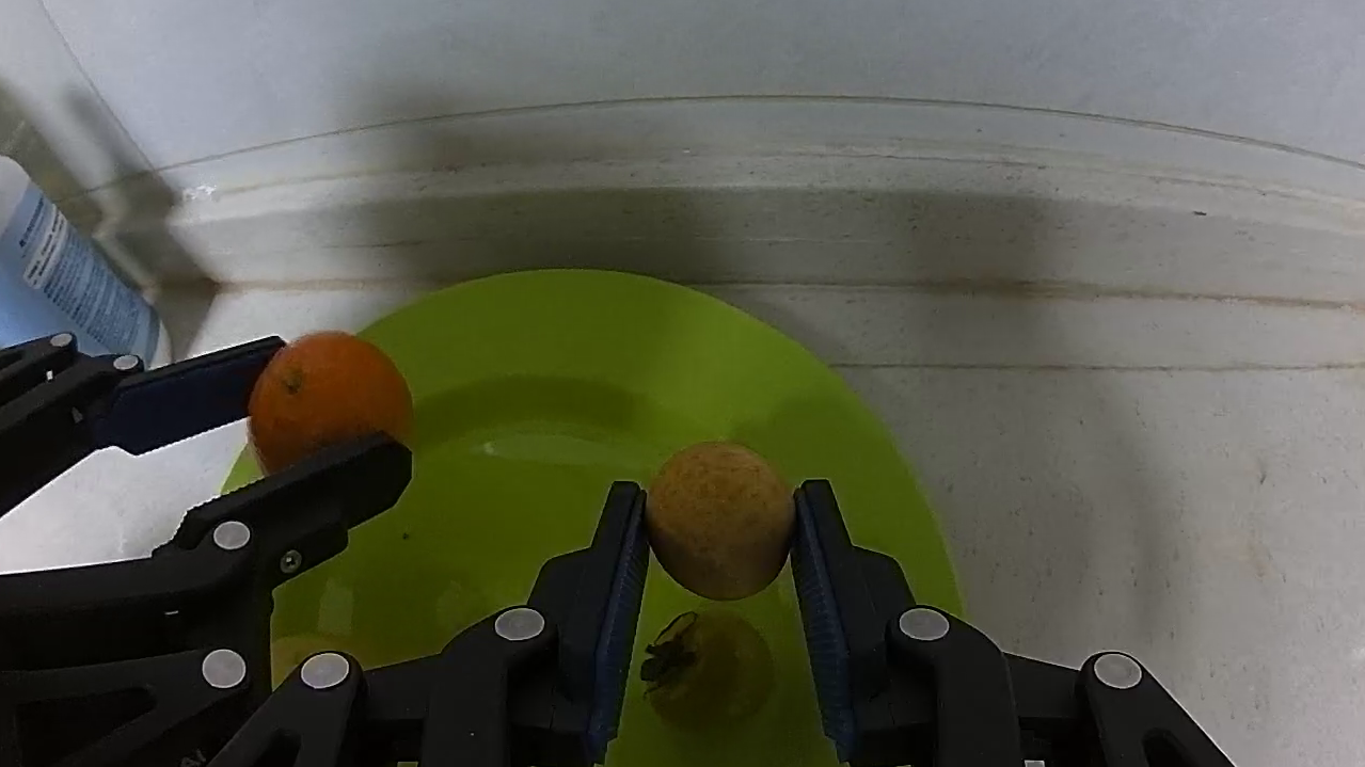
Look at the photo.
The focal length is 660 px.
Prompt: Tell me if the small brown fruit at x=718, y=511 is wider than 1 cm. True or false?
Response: True

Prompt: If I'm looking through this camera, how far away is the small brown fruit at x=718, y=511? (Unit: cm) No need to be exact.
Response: 11

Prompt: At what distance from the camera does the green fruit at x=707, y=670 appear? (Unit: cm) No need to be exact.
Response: 13

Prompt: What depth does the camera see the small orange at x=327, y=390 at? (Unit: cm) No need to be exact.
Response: 13

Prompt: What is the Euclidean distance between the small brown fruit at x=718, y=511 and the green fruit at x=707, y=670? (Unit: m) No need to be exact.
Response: 0.05

